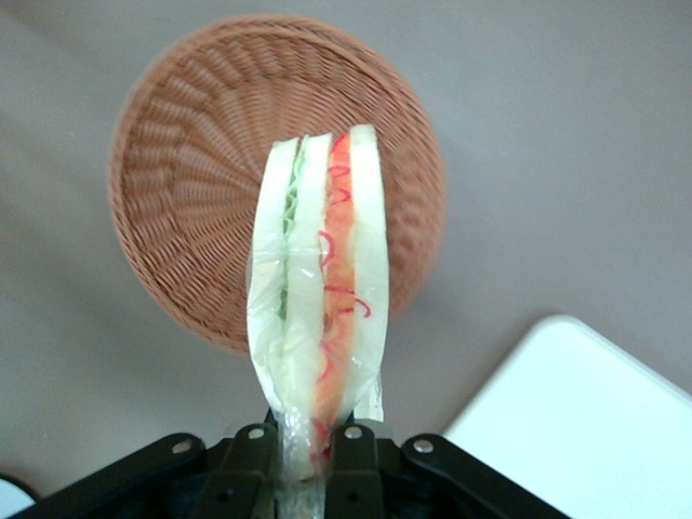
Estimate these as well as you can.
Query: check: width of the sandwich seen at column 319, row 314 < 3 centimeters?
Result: No.
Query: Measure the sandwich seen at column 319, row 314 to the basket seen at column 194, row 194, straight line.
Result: 30.8 centimeters
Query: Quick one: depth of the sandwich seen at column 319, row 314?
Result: 14.5 centimeters.
